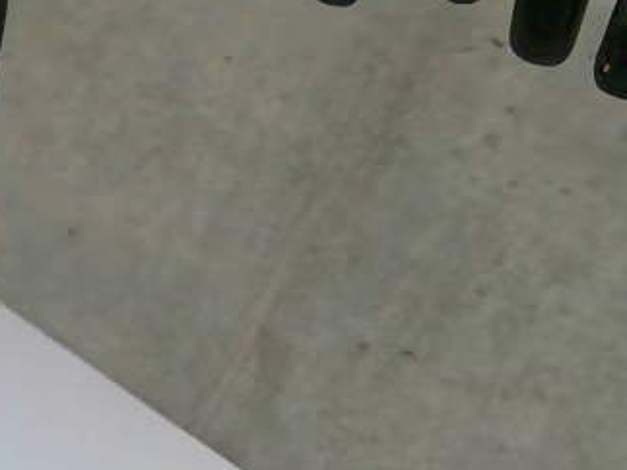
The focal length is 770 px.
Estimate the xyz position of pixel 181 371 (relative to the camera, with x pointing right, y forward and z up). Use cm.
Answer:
(-12.2, 70.6, -12.7)

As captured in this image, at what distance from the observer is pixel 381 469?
641mm

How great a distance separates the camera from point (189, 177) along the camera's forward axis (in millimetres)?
713

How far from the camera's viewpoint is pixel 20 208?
2.538 feet

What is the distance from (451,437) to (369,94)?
297 millimetres

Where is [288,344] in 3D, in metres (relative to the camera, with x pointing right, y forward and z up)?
(-0.022, 0.673, -0.097)

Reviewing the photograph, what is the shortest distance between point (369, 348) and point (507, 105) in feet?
0.755

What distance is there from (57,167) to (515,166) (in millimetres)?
440

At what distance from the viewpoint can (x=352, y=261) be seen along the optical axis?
25.94 inches

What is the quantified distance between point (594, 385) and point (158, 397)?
38.5 cm

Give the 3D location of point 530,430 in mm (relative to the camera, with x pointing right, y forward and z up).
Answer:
(173, 604, -156)

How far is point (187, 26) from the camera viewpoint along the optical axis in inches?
28.43

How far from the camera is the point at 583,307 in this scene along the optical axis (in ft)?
1.956

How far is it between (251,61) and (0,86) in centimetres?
28.2

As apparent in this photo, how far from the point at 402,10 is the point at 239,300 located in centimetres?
28.8

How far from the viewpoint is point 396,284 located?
64.5cm

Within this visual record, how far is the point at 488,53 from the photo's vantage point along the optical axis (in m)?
0.631

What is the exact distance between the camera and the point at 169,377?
27.92 inches
